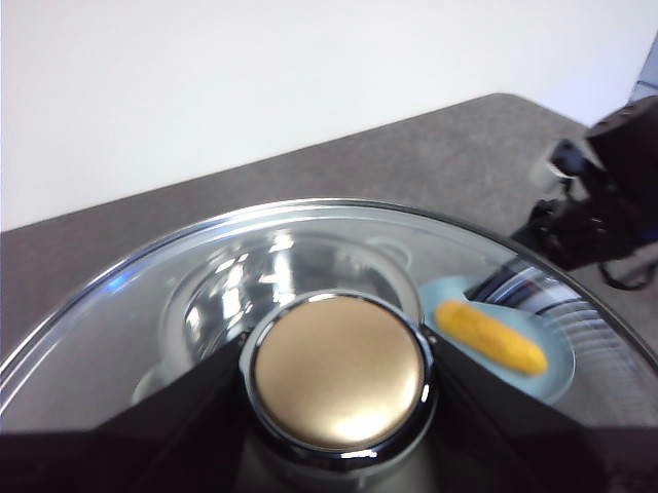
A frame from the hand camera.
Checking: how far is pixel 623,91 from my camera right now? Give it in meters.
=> 1.453
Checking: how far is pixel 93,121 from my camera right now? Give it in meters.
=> 0.713
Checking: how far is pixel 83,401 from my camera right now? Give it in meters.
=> 0.167
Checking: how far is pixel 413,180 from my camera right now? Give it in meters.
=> 0.851
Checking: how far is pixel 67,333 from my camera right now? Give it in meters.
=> 0.166
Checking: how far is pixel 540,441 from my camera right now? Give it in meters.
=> 0.068
